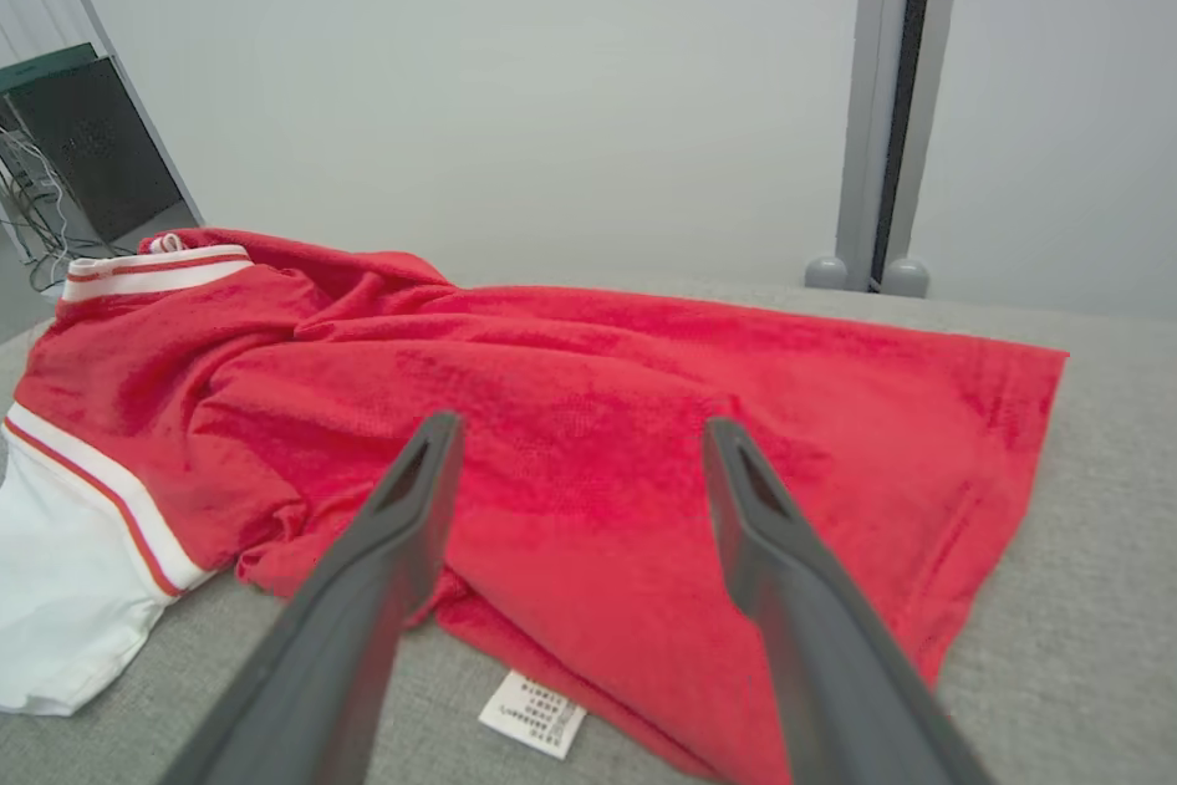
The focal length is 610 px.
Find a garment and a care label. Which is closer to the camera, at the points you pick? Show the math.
Garment: at (246, 361), depth ≈ 24.3 cm
Care label: at (528, 713), depth ≈ 15.6 cm
Depths: 15.6 < 24.3
Closer: care label
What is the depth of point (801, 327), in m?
0.241
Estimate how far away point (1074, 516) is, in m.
0.181
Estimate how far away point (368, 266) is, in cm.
28.4
